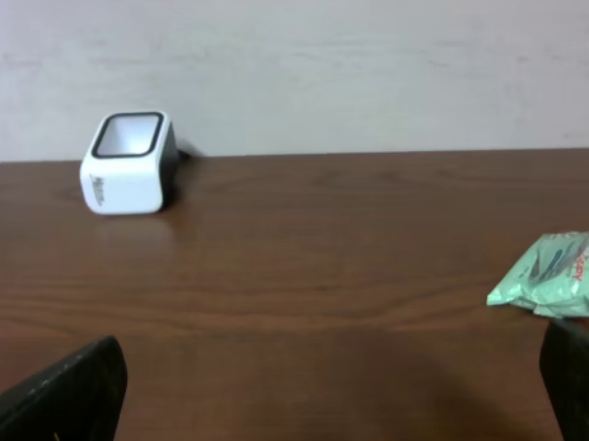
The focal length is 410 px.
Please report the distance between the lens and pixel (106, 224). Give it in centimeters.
Close to 47.7 cm.
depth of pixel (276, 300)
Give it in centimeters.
It's about 35.5 cm away.
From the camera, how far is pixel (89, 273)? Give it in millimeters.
Its depth is about 402 mm.
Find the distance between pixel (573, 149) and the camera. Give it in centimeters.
The camera is 58.6 cm from pixel (573, 149).
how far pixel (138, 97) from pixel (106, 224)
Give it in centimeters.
Estimated: 19.4 cm.
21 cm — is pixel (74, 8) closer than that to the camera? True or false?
false
